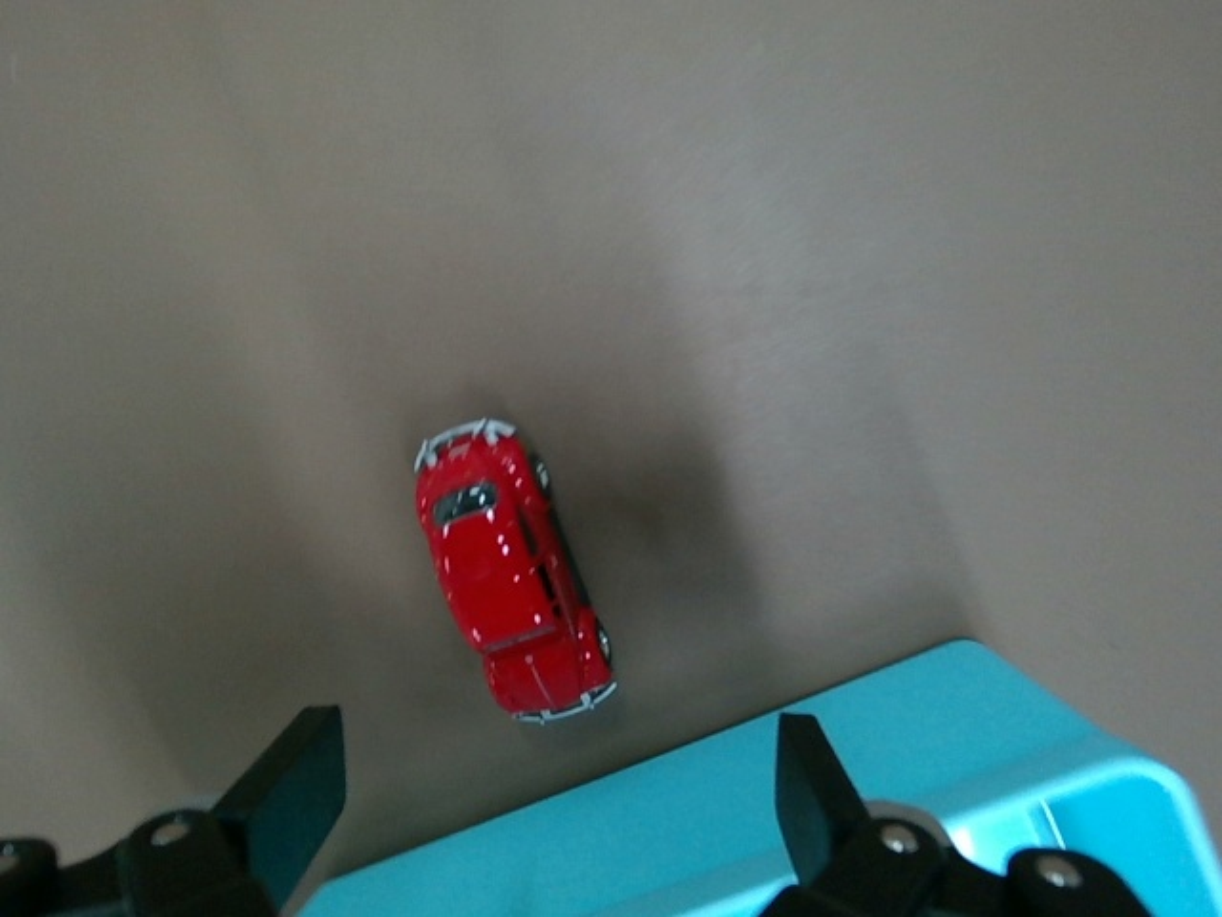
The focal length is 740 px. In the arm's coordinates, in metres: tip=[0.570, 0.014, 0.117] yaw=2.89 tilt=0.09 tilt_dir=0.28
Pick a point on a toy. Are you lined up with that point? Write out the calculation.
Toy: pixel (512, 593)
Where the gripper would land: (609, 564)
Error right in the picture ≈ -0.030 m
Error up in the picture ≈ 0.001 m
Picture right, in the arm's axes = (cos(yaw), sin(yaw)) = (cos(2.89), sin(2.89)) = (-0.969, 0.249)
Picture up, in the arm's axes = (-sin(yaw), cos(yaw)) = (-0.249, -0.969)
Move = error right × picture right + error up × picture up = -0.030 × (-0.969, 0.249) + 0.001 × (-0.249, -0.969) = (0.029, -0.008) m
Goal = tip + move = (0.570, 0.014) + (0.029, -0.008) = (0.599, 0.006) m
Length of the move = √(0.029² + (-0.008)²) = 0.030 m
Lined up (within 0.02 m)? 0.030 ≥ 0.02, so no
